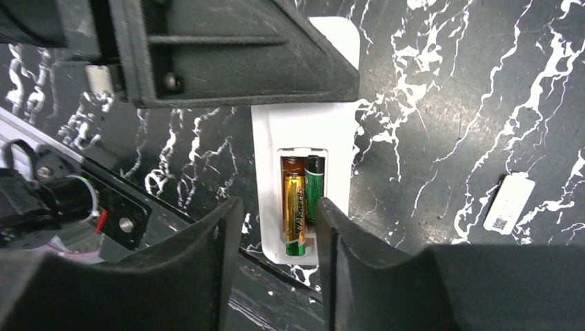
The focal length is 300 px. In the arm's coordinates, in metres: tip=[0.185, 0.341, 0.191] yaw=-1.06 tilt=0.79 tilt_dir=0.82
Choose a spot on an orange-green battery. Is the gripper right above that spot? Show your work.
Orange-green battery: at (293, 179)
Where the gripper would land: (279, 202)
Error right in the picture ≈ 0.008 m
Error up in the picture ≈ 0.013 m
Picture right, in the arm's axes = (cos(yaw), sin(yaw)) = (cos(-1.06), sin(-1.06)) = (0.489, -0.872)
Picture up, in the arm's axes = (-sin(yaw), cos(yaw)) = (0.872, 0.489)
Move = error right · picture right + error up · picture up = 0.008 · (0.489, -0.872) + 0.013 · (0.872, 0.489) = (0.015, -0.001) m
New position = tip + move = (0.185, 0.341) + (0.015, -0.001) = (0.200, 0.340) m
Length of the move = √(0.015² + (-0.001)²) = 0.015 m
Lined up (within 0.02 m)? 0.015 < 0.02, so yes
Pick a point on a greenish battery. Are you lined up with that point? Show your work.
Greenish battery: at (313, 161)
Where the gripper would land: (279, 202)
Error right in the picture ≈ 0.018 m
Error up in the picture ≈ 0.021 m
Picture right, in the arm's axes = (cos(yaw), sin(yaw)) = (cos(-1.06), sin(-1.06)) = (0.489, -0.872)
Picture up, in the arm's axes = (-sin(yaw), cos(yaw)) = (0.872, 0.489)
Move = error right · picture right + error up · picture up = 0.018 · (0.489, -0.872) + 0.021 · (0.872, 0.489) = (0.027, -0.005) m
New position = tip + move = (0.185, 0.341) + (0.027, -0.005) = (0.212, 0.336) m
Length of the move = √(0.027² + (-0.005)²) = 0.027 m
Lined up (within 0.02 m)? 0.027 ≥ 0.02, so no
